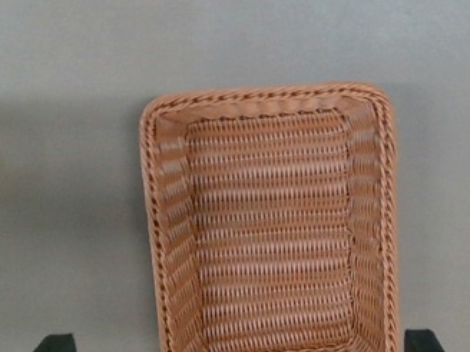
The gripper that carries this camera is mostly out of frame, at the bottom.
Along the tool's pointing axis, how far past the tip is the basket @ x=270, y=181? 432 millimeters
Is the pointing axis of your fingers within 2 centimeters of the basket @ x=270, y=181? no
